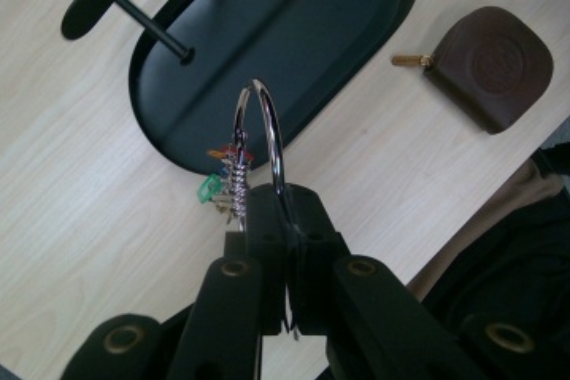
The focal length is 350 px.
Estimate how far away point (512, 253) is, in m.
0.411
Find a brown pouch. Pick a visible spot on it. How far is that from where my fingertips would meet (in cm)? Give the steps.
Where the fingertips would meet: pixel (275, 213), depth ~ 11.4 cm
Brown pouch: pixel (488, 64), depth ~ 31.9 cm
Ahead = object depth - fingertip depth = 31.9 - 11.4 = 20.5 cm
Right of the fingertips ~ 21.6 cm
Down from the fingertips ~ -12.6 cm
Total distance = sqrt(ahead**2 + right**2 + down**2) = sqrt(20.5**2 + 21.6**2 + (-12.6)**2) = 32.3 cm
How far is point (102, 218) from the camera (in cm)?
32.1
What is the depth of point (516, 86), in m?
0.323
